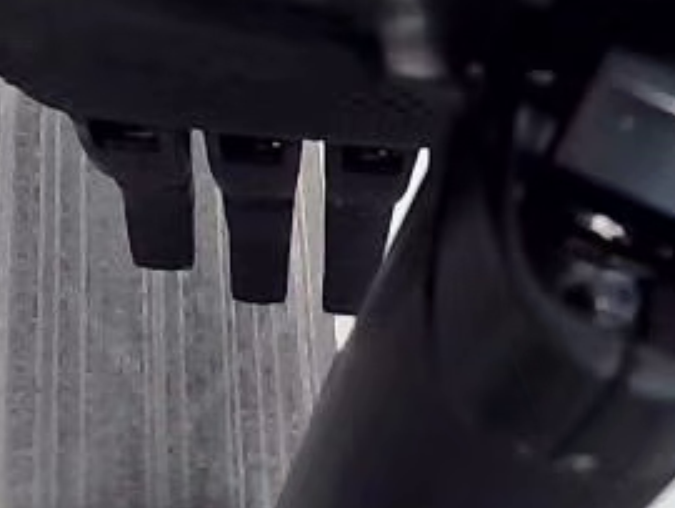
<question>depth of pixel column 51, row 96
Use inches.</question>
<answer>Roughly 2.8 inches.</answer>
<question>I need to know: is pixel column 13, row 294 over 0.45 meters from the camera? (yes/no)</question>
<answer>Yes.</answer>
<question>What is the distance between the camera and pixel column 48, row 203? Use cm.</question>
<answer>Roughly 69.0 centimeters.</answer>
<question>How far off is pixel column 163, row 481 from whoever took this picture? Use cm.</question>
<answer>Roughly 61.3 centimeters.</answer>
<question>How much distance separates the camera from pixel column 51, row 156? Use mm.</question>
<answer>Roughly 709 millimeters.</answer>
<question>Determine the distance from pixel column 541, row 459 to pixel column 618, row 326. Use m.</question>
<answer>Roughly 0.013 meters.</answer>
